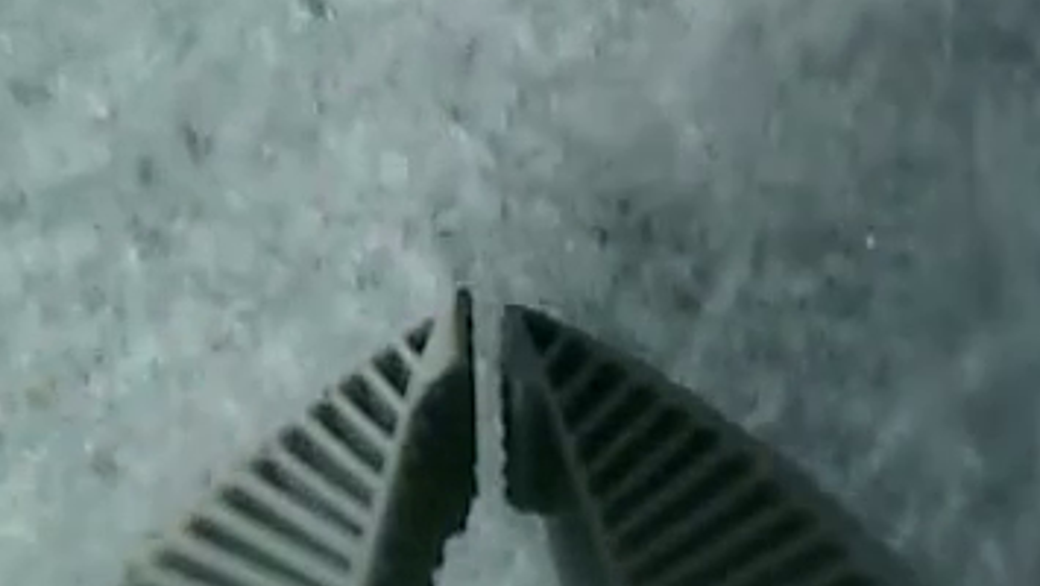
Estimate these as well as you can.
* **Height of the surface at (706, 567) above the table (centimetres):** 7.0
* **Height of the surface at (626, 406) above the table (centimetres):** 5.2
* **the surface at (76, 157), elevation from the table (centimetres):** 0.0
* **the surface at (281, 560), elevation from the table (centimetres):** 7.2
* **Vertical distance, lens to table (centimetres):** 16.7
